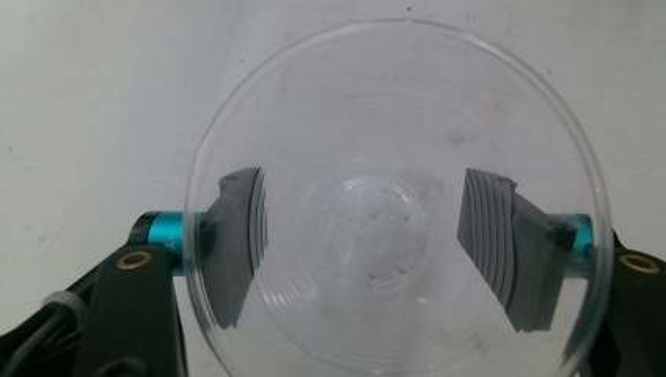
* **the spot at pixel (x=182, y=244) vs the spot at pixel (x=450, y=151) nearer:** The spot at pixel (x=182, y=244)
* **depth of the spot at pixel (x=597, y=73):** 18 cm
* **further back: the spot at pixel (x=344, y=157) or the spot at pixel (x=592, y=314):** The spot at pixel (x=344, y=157)
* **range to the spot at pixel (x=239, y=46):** 20 cm
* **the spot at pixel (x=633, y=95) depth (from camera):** 17 cm
